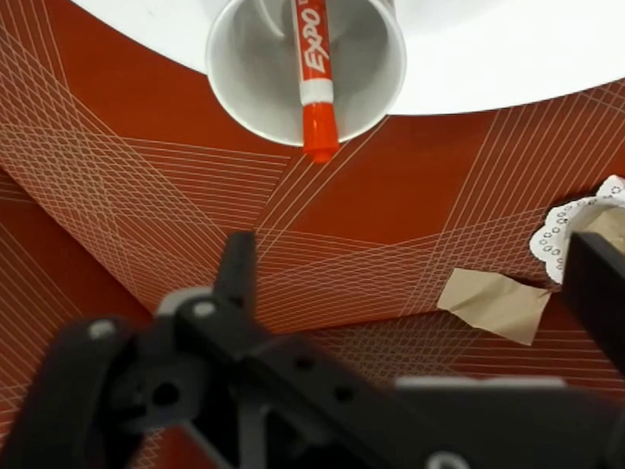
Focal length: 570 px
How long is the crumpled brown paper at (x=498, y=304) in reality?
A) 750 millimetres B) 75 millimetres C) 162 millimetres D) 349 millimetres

C

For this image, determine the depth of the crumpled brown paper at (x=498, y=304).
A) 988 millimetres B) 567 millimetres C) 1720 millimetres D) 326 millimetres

A

